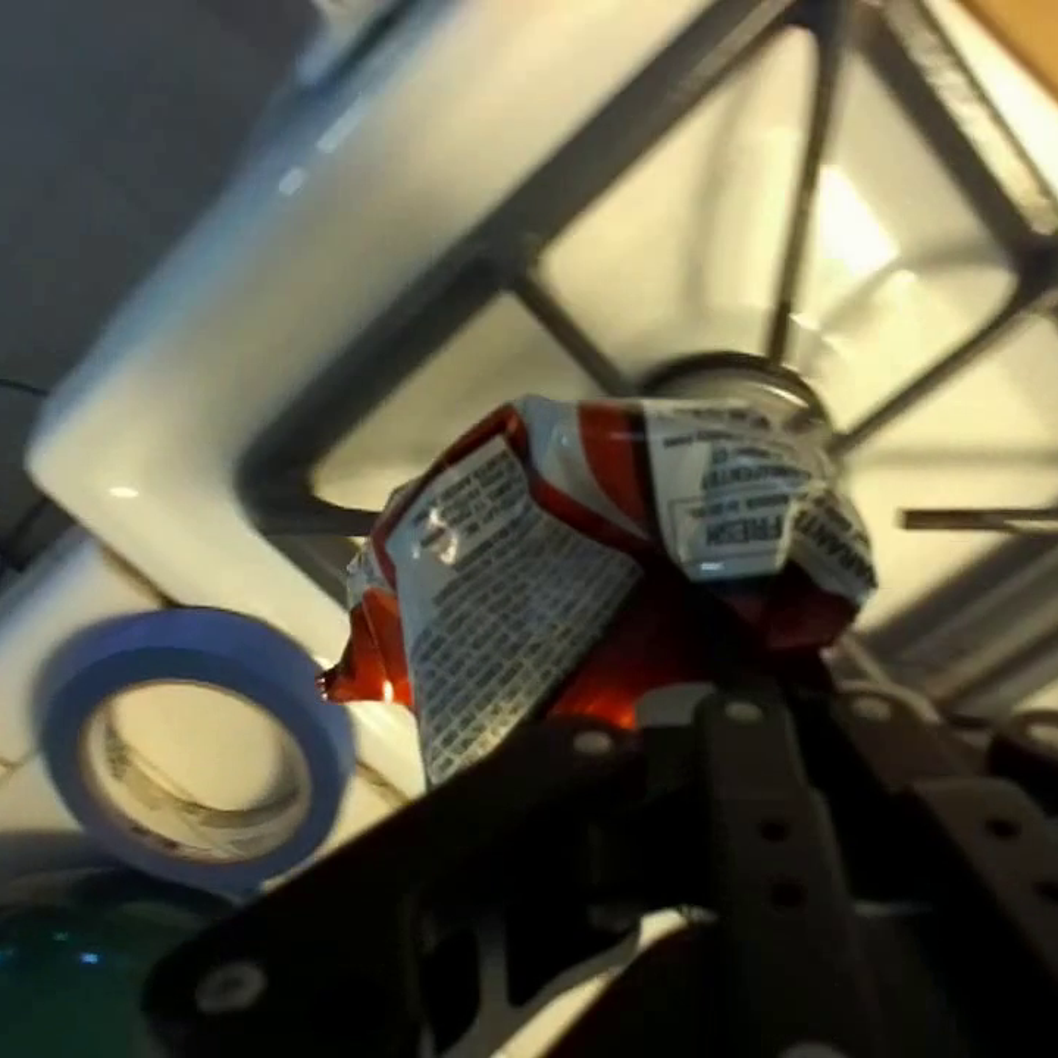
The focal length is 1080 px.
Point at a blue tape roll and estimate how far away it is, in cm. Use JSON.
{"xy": [187, 842], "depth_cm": 40.3}
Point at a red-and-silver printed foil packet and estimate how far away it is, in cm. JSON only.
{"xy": [612, 516], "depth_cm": 15.8}
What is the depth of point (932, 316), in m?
0.355
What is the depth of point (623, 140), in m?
0.313
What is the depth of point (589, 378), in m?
0.359
